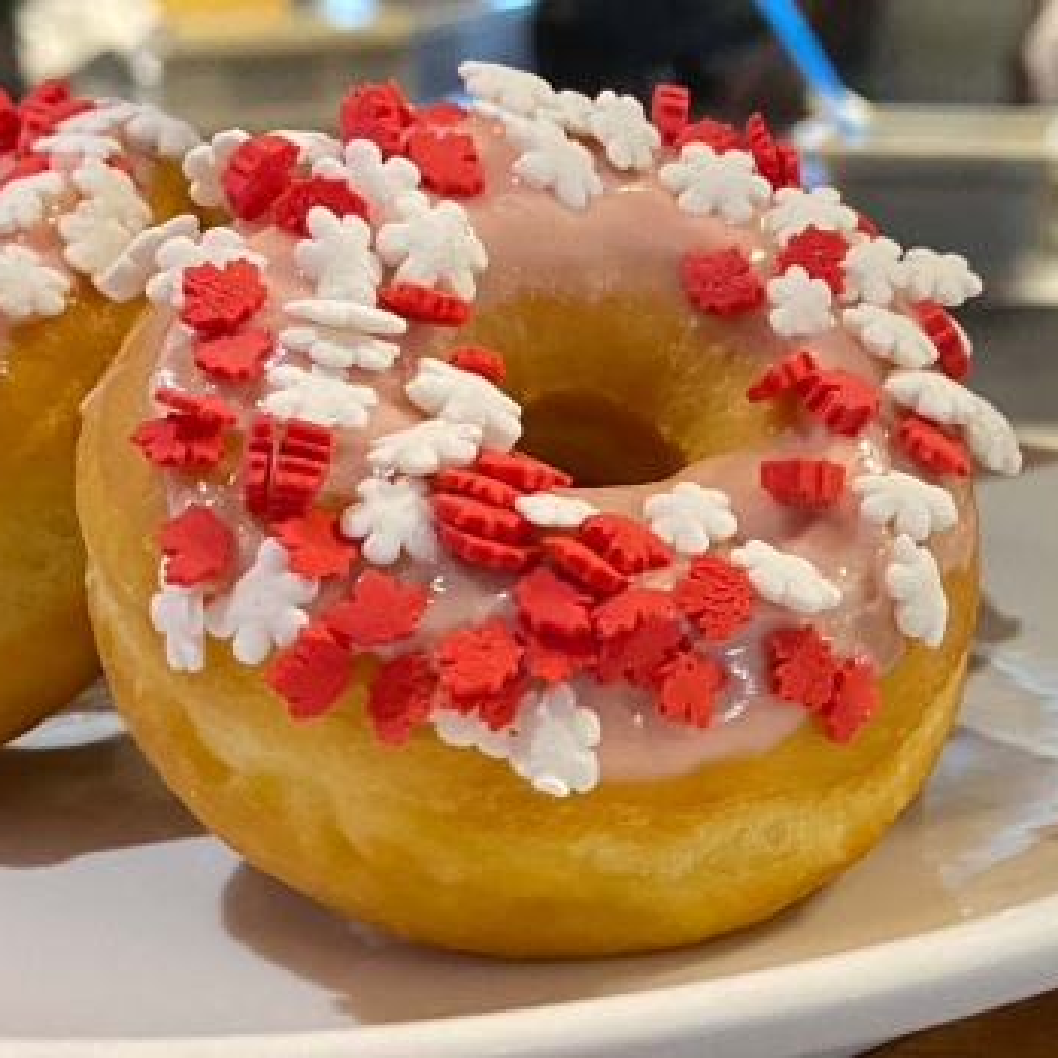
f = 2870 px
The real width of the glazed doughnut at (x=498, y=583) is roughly 3.3 inches.
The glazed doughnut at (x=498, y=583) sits 10.0 inches from the camera.
